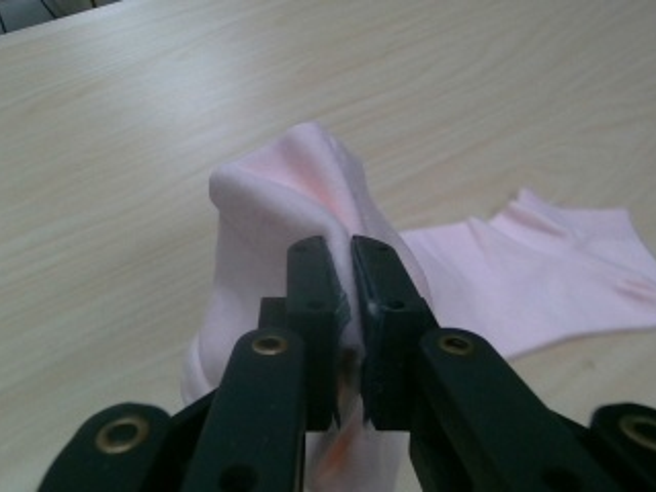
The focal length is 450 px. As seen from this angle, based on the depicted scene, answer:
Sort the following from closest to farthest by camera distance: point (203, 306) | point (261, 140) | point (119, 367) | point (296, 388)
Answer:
point (296, 388), point (119, 367), point (203, 306), point (261, 140)

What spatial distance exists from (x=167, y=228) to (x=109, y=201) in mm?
41

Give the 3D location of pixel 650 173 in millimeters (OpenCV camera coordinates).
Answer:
(212, -48, 308)

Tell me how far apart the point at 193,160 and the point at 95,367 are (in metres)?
0.14

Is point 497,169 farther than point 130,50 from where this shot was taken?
No

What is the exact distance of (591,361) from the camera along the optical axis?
8.94 inches

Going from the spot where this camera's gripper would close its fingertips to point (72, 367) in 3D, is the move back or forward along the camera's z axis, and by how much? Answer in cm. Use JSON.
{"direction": "forward", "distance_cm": 8.7}

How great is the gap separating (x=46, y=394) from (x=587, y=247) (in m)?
0.29

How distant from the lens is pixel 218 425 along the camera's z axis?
0.06 m

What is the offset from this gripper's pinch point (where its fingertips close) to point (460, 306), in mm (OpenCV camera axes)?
(67, 24, 122)

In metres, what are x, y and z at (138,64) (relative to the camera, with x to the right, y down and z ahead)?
(-0.145, -0.138, 0.328)

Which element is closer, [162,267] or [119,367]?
[119,367]

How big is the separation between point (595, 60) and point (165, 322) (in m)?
0.39

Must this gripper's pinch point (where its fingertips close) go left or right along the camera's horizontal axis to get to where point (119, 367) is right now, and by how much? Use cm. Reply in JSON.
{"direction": "left", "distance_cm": 10.0}

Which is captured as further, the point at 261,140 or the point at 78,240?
the point at 261,140

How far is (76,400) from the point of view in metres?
0.19

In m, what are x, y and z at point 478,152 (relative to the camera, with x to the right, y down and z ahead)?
(0.100, -0.063, 0.306)

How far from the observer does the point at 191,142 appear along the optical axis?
0.945ft

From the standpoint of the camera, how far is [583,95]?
0.35 metres

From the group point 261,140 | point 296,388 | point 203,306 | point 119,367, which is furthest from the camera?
point 261,140

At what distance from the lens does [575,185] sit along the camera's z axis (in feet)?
0.97

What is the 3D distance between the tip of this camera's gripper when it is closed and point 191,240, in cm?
15.4

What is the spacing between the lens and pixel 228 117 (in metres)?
0.30

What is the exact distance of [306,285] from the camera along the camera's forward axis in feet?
0.27

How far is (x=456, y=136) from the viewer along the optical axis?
0.31 m

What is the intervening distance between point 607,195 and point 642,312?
8.3 centimetres

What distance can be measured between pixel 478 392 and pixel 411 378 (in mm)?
18
